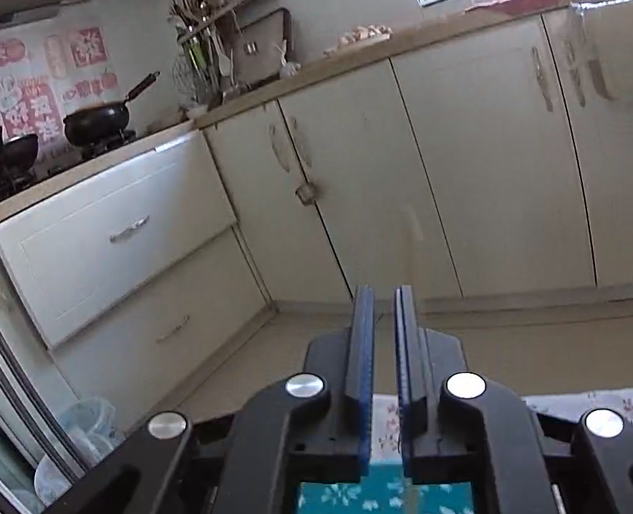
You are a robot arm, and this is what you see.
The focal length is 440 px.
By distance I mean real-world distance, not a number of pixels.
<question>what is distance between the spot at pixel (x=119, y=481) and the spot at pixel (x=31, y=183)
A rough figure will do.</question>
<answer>1353 millimeters.</answer>
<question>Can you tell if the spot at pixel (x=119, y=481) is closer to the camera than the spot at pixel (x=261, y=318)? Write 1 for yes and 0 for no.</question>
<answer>1</answer>
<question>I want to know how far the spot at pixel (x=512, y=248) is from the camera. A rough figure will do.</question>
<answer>1014 millimeters.</answer>
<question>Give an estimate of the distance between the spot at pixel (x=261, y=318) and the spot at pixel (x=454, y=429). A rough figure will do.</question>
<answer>1568 millimeters.</answer>
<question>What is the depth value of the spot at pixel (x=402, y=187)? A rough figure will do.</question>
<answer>1100 millimeters.</answer>
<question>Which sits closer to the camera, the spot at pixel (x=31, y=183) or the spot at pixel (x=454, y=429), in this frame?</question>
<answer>The spot at pixel (x=454, y=429).</answer>
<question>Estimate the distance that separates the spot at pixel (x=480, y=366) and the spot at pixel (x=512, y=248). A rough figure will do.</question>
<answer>304 millimeters.</answer>
